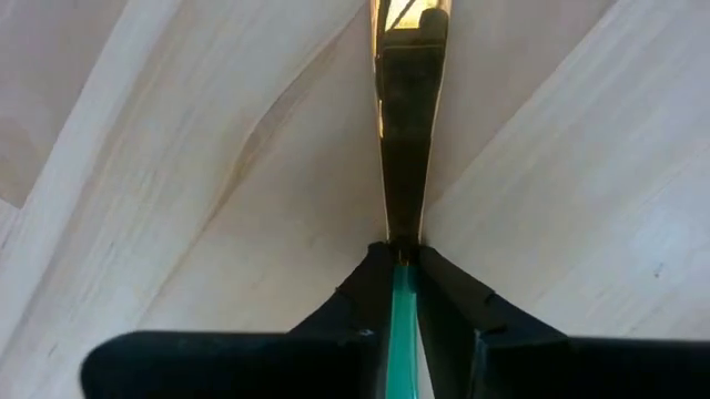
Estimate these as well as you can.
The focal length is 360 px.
**Guess how far the green handle at (402,320) is from the lens. Roughly is fine.**
10 centimetres.

**Next, the distance between the point at (215,272) and the green handle at (402,320). Roughly is fine.**
It comes to 5 centimetres.

**Between the point at (438,121) and the point at (98,104), what's the distance? Roughly is fine.**
It comes to 8 centimetres.

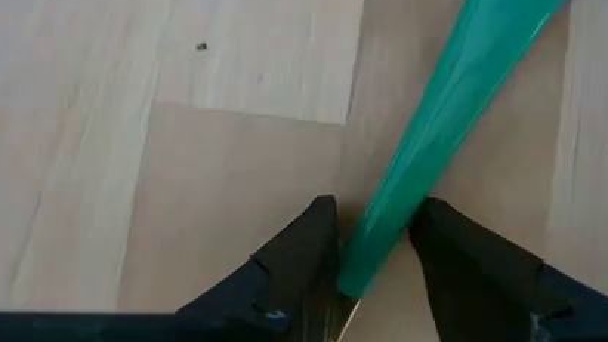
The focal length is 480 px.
**Guess how far the green handle at (480,49) is from the lens. Roughly is fine.**
10 centimetres.

**Next, the distance between the point at (298,153) and the green handle at (480,49). Roughly is fine.**
It comes to 5 centimetres.

**Between the point at (494,125) and the point at (278,58), what's the distance? Roughly is fine.**
It comes to 5 centimetres.

